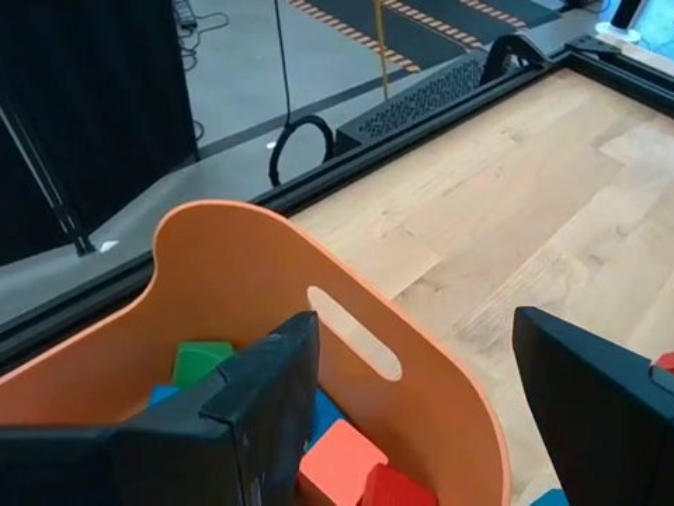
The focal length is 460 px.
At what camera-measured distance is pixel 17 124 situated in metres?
1.112

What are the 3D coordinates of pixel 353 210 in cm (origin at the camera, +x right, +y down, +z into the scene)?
(1.5, -3.7, 39.4)

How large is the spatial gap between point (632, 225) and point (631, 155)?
0.416 ft

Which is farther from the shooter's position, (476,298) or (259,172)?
(259,172)

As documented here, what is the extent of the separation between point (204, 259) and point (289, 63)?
2310 millimetres

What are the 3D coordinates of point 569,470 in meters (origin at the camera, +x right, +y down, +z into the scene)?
(0.042, 0.039, 0.078)

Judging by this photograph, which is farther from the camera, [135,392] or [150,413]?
[135,392]

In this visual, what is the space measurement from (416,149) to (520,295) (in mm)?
191

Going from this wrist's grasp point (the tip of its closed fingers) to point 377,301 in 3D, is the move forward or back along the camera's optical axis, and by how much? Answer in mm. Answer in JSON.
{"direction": "forward", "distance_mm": 78}

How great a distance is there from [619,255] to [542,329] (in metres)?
0.358

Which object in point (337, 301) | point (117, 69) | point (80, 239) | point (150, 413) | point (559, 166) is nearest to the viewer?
point (150, 413)

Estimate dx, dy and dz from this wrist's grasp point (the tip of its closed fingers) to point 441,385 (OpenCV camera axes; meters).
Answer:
(0.023, 0.032, 0.068)

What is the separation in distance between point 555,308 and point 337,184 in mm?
208

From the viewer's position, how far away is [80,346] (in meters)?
0.218

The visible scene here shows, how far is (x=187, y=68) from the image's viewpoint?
2214mm

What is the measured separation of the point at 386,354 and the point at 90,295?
19.5 centimetres

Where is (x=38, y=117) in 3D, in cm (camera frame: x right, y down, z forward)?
(-71.9, -32.7, 114.8)

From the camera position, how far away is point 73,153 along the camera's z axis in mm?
1274

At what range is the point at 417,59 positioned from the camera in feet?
8.075

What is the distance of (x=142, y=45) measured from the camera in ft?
4.342

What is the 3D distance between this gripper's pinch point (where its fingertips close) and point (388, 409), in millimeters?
115

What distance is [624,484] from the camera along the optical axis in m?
0.062

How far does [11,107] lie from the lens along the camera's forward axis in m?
1.083

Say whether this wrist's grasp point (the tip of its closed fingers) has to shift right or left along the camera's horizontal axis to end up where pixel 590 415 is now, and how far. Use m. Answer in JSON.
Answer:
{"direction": "right", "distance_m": 0.023}

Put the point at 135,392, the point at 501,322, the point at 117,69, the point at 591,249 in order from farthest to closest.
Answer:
the point at 117,69 > the point at 591,249 > the point at 501,322 > the point at 135,392

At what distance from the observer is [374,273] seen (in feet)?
1.143
